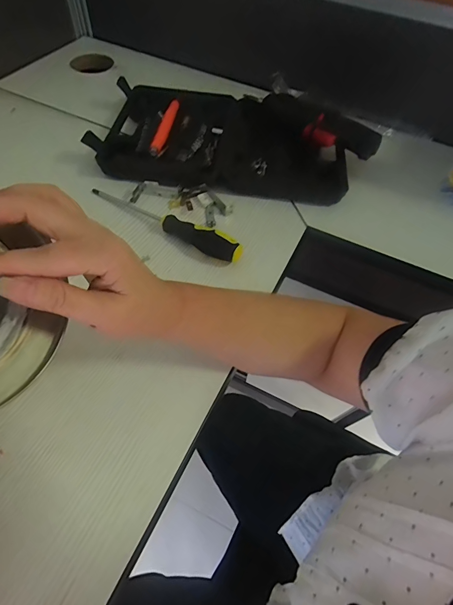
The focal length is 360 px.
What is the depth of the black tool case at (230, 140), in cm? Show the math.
Edge pixels: (112, 125), (370, 158)
Actual span parallel to the image plane ≈ 37.7 cm
Apparent span = sqrt((370 - 112)^2 + (158 - 125)^2) = 260 px
Depth = focal length * actual span / apparent span = 360 * 37.7 / 260 = 52.2 cm
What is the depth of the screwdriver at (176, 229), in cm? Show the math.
Edge pixels: (95, 189), (238, 260)
Actual span parallel to the image plane ≈ 19.7 cm
Apparent span = sqrt((238 - 95)^2 + (260 - 189)^2) = 160 px
Depth = focal length * actual span / apparent span = 360 * 19.7 / 160 = 44.3 cm
